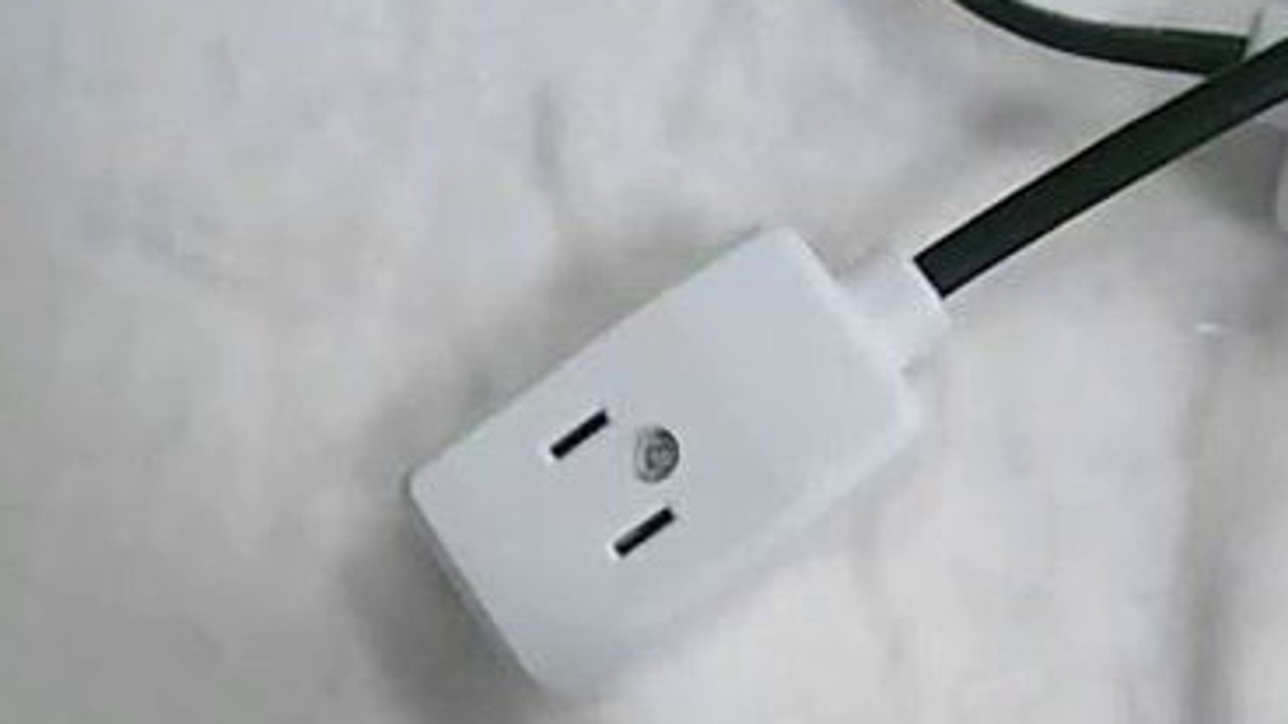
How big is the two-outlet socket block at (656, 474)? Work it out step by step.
Physical span ≈ 4.9 cm
Edge pixels: (473, 608), (920, 283)
Span in pixels = √((920 - 473)² + (608 - 283)²) = 553 px
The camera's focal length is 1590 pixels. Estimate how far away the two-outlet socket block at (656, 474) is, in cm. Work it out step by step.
Distance from the camera = focal length × physical span / span in pixels = 1590 × 4.9 / 553 = 14.1 cm
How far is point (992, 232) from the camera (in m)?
0.14
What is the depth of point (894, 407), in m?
0.14
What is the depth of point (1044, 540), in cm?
15.3
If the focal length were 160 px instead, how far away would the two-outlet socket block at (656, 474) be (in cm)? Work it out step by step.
Distance from the camera = focal length × physical span / span in pixels = 160 × 4.9 / 553 = 1.4 cm
